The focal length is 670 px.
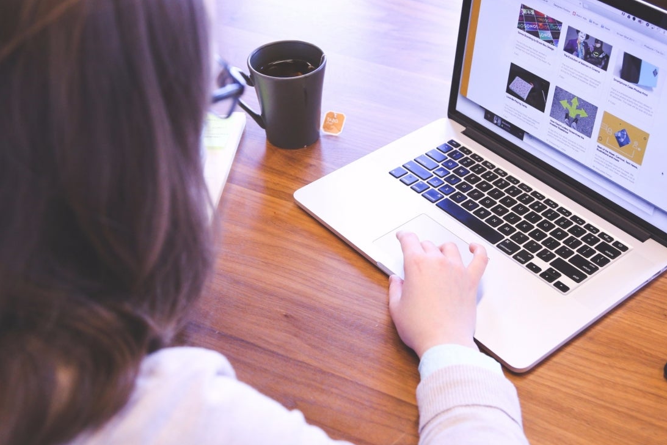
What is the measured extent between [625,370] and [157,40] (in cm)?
58

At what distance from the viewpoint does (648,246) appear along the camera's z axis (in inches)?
32.3

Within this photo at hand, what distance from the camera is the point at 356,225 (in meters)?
0.88

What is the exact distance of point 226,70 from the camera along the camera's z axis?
2.58 feet

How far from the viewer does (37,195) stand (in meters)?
0.45

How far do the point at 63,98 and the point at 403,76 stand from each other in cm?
80

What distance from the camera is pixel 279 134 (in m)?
1.01

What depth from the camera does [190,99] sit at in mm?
499

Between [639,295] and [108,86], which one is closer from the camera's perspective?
[108,86]

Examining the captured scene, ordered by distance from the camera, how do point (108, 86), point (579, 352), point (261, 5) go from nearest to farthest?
point (108, 86)
point (579, 352)
point (261, 5)

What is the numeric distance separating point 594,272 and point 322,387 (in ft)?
1.16

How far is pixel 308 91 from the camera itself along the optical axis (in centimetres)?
96

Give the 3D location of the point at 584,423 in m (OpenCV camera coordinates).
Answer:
(0.25, 0.20, 0.67)

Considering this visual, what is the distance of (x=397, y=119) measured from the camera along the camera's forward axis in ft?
3.48

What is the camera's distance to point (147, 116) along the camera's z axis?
18.3 inches

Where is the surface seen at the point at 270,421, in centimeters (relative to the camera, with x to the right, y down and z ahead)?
(-5, 15, 51)

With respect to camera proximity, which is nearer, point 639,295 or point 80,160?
point 80,160

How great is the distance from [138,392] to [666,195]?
0.62 meters

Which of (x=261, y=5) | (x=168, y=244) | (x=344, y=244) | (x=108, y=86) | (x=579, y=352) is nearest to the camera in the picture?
(x=108, y=86)

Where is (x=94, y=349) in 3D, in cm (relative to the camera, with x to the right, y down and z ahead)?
(-17, 9, 49)

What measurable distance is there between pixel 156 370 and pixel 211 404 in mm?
52

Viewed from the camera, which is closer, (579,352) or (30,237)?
(30,237)

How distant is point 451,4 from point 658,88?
0.66 meters
